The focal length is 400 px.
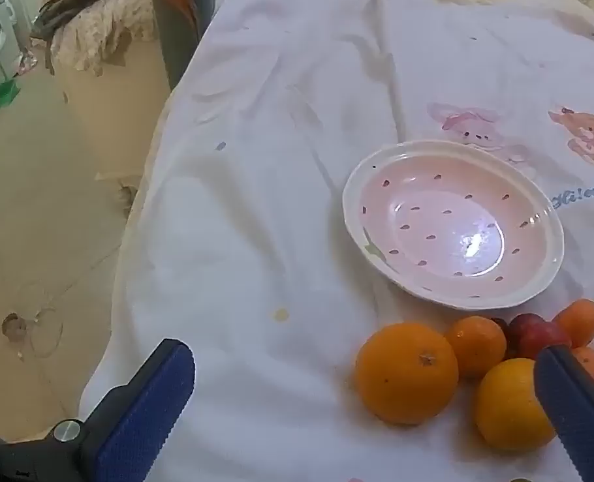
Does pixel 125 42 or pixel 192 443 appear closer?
pixel 192 443

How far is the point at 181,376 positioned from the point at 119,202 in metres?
1.123

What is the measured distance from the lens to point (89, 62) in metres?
0.668

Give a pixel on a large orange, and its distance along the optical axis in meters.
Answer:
(406, 373), 0.211 meters

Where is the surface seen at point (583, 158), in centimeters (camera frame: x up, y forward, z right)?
(9.7, 37.5, 33.0)

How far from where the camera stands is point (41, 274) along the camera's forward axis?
976 millimetres

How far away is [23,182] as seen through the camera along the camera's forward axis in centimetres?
126.5

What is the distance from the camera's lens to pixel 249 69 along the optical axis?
48.1 centimetres

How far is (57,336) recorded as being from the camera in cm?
84.7

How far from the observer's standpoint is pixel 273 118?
1.406ft

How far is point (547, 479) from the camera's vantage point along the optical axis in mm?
180

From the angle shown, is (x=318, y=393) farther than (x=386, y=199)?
No

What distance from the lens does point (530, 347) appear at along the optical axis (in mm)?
226

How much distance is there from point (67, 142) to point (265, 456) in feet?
5.121

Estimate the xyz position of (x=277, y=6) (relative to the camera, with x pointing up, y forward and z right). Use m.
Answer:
(0.386, 0.586, -0.046)

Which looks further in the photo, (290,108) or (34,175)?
(34,175)

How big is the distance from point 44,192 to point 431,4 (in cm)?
130.8

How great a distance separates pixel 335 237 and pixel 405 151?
126mm
